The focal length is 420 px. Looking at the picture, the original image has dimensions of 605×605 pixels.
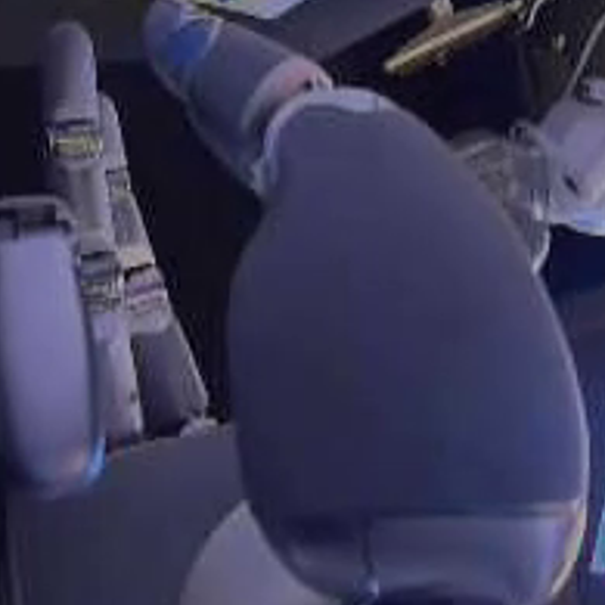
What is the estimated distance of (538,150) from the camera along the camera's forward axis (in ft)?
0.960

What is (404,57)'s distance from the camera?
1.635 meters

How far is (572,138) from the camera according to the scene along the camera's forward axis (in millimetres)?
280

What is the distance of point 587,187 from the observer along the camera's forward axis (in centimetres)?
26.5

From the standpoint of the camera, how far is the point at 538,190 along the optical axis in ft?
0.961

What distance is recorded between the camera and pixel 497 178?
1.002 ft
